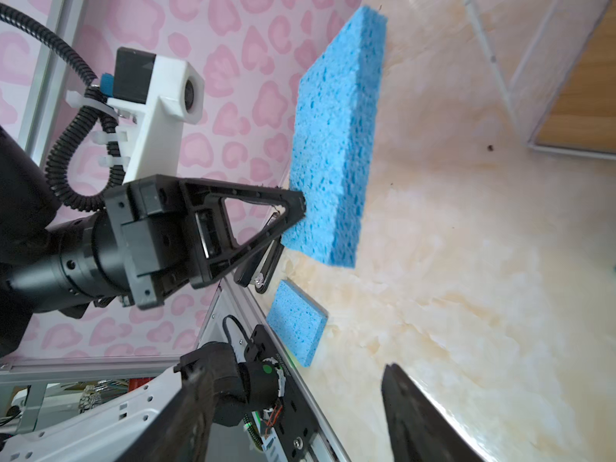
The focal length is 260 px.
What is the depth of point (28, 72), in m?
0.381
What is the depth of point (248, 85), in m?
0.533
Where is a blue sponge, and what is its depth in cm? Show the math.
Pixel: (340, 84)
Opposite edges: (319, 261), (347, 23)
Size in pixels = sqrt((347 - 319)^2 + (261 - 23)^2) = 240 px
Real size: about 12.0 cm
Depth = focal length * real size / size in pixels = 260 * 12.0 / 240 = 13.0 cm
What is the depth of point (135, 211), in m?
0.136
